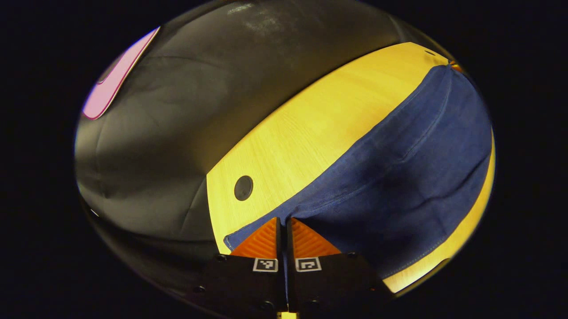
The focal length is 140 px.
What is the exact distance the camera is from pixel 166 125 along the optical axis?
0.175m

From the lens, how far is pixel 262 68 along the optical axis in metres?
0.184

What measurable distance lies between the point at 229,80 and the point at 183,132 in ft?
0.430

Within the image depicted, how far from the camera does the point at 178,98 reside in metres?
0.156

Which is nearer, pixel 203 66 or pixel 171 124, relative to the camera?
pixel 203 66

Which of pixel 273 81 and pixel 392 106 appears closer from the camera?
pixel 392 106

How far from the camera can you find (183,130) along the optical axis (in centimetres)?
20.3

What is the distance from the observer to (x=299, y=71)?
21.7 centimetres

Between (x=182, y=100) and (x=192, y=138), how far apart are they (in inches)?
3.48

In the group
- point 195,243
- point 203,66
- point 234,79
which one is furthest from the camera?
point 195,243

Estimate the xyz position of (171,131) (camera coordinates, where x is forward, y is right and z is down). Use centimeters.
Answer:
(18.8, -20.1, -6.4)

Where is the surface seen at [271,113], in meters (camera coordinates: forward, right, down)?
(0.281, -0.026, -0.117)

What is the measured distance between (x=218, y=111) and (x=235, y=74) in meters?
0.080

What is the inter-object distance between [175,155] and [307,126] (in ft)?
0.859

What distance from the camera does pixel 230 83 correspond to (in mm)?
182

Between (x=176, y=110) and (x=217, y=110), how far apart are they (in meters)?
0.076

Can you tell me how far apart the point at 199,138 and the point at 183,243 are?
0.571 metres

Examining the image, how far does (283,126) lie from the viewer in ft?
0.802

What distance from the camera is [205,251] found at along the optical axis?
0.460m

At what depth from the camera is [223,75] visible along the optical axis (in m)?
0.165

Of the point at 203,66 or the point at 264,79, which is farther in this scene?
the point at 264,79

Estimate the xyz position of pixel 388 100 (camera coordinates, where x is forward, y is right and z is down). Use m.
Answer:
(0.151, 0.160, -0.107)

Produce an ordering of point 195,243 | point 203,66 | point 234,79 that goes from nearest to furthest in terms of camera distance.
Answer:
1. point 203,66
2. point 234,79
3. point 195,243
